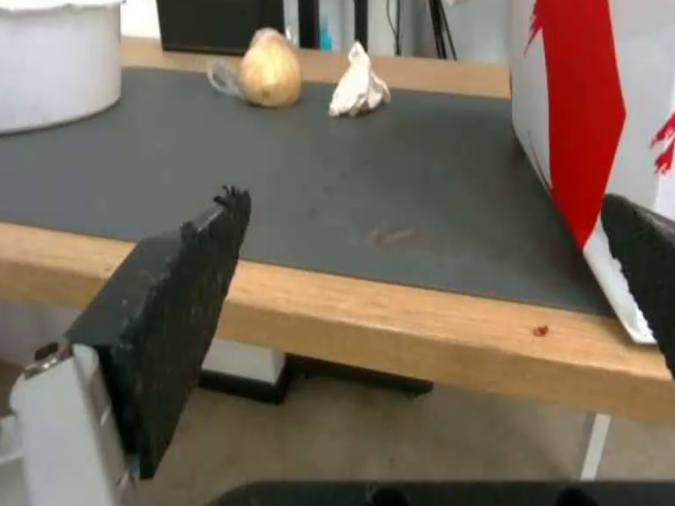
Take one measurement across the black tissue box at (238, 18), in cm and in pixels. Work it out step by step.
Real span: about 22.7 cm
Edges: (158, 15), (283, 20)
Span in pixels = sqrt((283 - 158)^2 + (20 - 15)^2) = 125 px
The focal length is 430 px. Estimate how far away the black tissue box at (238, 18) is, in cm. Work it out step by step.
Distance = focal length * real span / span in pixels = 430 * 22.7 / 125 = 78.1 cm
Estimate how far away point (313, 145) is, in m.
0.44
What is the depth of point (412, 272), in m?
0.28
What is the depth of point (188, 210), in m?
0.33
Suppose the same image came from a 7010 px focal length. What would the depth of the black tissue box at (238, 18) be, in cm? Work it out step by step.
Distance = focal length * real span / span in pixels = 7010 * 22.7 / 125 = 1273.0 cm
